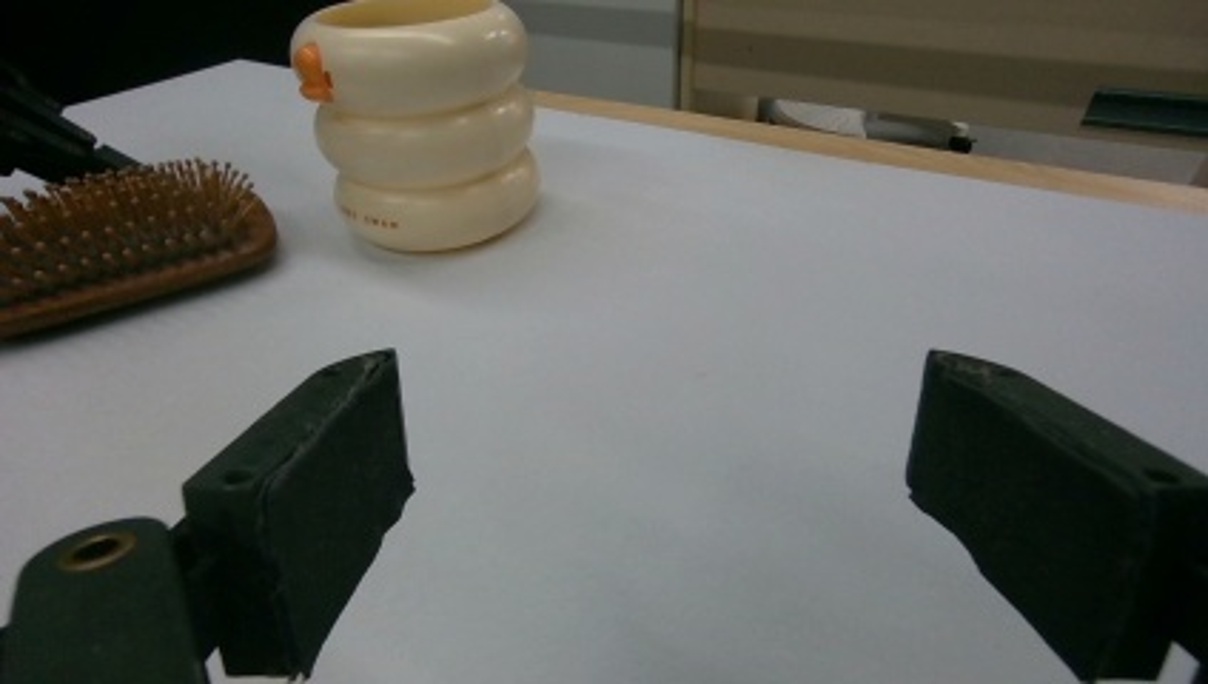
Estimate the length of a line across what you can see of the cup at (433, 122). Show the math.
Actual span ≈ 9.5 cm
Edge pixels: (315, 132), (530, 114)
Span in the image = sqrt((530 - 315)^2 + (132 - 114)^2) = 216 px
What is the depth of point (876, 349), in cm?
23.0
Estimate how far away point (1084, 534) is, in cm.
6.9
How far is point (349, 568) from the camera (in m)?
0.08
